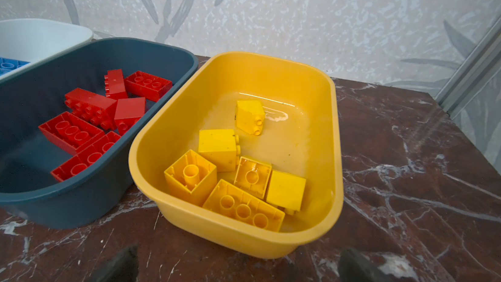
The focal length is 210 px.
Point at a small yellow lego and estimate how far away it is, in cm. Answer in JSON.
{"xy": [249, 113], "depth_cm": 25.5}
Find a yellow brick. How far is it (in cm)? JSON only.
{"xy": [191, 176], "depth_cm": 18.4}
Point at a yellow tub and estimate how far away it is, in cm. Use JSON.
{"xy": [298, 140], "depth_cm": 27.2}
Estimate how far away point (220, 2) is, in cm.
39.6
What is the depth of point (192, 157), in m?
0.192
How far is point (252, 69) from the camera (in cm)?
29.3
